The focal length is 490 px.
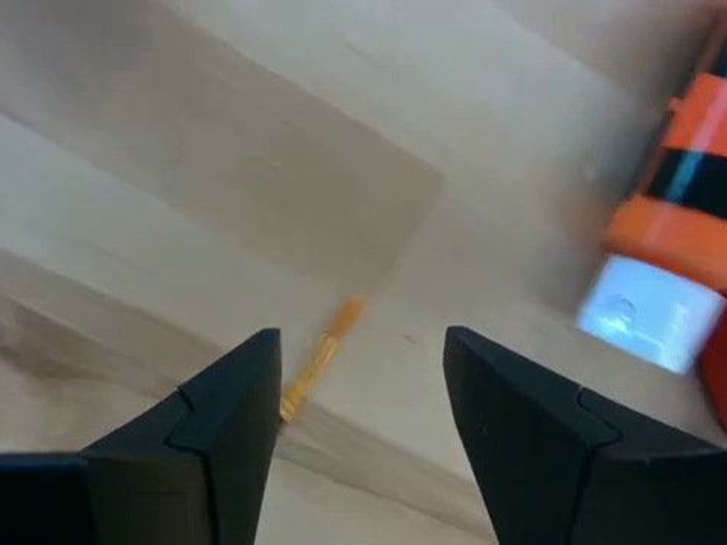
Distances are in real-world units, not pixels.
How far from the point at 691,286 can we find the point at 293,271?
9.7 cm

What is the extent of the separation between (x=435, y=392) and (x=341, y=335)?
33 millimetres

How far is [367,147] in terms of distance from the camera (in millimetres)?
132

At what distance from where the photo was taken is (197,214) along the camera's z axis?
0.130m

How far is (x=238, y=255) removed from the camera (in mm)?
134

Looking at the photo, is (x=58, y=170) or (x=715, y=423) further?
(x=715, y=423)

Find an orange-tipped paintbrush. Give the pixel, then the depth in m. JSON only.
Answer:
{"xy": [312, 368], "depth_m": 0.142}

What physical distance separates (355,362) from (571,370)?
0.065m

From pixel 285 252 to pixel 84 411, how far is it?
2.95 inches

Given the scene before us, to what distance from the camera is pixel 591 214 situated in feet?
0.468

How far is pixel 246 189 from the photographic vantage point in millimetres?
131

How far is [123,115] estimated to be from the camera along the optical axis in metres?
0.124

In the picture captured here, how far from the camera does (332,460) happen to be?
0.148 metres

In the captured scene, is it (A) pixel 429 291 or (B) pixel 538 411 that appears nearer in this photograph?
(B) pixel 538 411

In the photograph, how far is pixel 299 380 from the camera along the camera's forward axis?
0.467 ft

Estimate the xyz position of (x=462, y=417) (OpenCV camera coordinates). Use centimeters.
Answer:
(1.9, 2.8, 9.8)

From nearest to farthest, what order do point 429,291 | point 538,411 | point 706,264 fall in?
point 538,411 → point 706,264 → point 429,291

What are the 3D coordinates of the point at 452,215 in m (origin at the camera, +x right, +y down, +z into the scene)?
(0.024, -0.016, 0.138)
